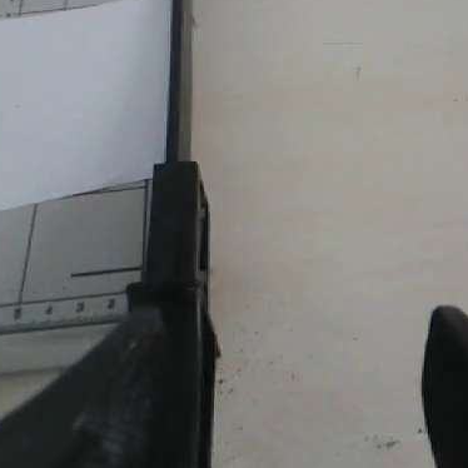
[request] Along the tool's pointing axis, how far past the tip is the paper at x=43, y=108?
A) 28 centimeters B) 14 centimeters
[reply] B
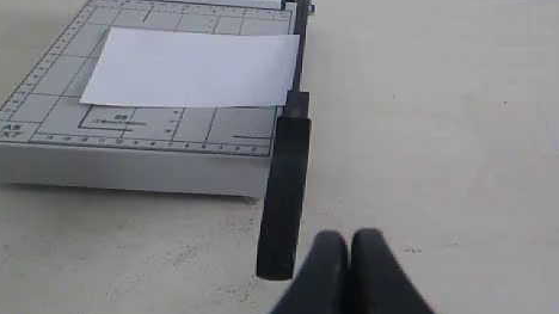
[request] Along the tool's pointing axis, how far past the tip is the grey cutter board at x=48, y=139?
A) 48 centimeters B) 22 centimeters
[reply] B
